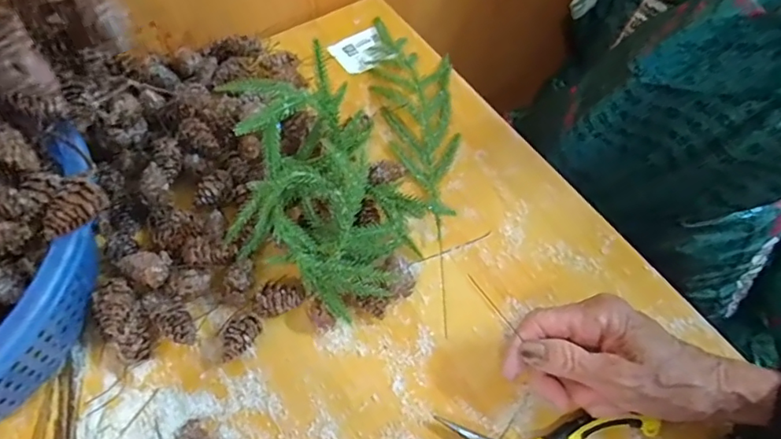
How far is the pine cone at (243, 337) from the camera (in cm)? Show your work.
Edges: (222, 358), (260, 321)
True span ≈ 3.7 cm
Apparent span = √((260 − 222)² + (358 − 321)²) = 53 px
Focal length ≈ 530 px
Depth = focal length × true span ÷ apparent span = 530 × 3.7 ÷ 53 = 37.0 cm
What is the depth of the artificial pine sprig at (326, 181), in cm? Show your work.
Edges: (232, 81), (384, 296)
True span ≈ 19.5 cm
Apparent span = √((384 − 232)² + (296 − 81)²) = 263 px
Depth = focal length × true span ÷ apparent span = 530 × 19.5 ÷ 263 = 39.3 cm
